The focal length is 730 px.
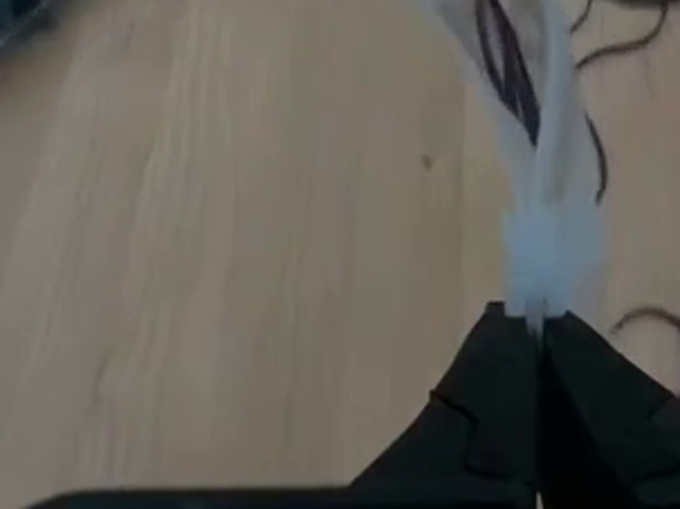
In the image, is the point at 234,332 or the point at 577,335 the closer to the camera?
the point at 577,335

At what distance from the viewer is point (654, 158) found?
29.0 cm

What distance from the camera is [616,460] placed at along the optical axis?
6.1 cm

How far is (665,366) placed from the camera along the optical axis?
257 mm

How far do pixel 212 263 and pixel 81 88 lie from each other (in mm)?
103

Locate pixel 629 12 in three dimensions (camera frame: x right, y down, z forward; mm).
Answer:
(137, -115, 321)

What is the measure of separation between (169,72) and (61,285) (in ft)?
0.331

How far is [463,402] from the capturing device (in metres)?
0.072

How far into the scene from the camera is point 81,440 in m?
0.270

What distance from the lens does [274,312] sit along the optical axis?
0.280 m

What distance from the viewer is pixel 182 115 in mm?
318

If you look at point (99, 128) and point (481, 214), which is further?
point (99, 128)

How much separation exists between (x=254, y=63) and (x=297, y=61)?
0.061 feet

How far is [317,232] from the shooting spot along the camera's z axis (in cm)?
29.2

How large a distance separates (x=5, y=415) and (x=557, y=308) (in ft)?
0.774

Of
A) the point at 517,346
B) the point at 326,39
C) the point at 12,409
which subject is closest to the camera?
the point at 517,346

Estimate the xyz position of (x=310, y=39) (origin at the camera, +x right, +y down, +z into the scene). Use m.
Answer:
(-0.012, -0.097, 0.329)

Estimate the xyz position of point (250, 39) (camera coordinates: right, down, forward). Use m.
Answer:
(-0.039, -0.097, 0.331)

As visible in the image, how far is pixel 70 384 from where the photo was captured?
0.911ft

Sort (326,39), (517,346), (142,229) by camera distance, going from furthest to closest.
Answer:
(326,39)
(142,229)
(517,346)

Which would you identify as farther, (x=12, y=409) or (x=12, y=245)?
(x=12, y=245)

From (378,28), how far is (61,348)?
18.4 cm

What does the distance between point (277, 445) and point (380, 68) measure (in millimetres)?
163
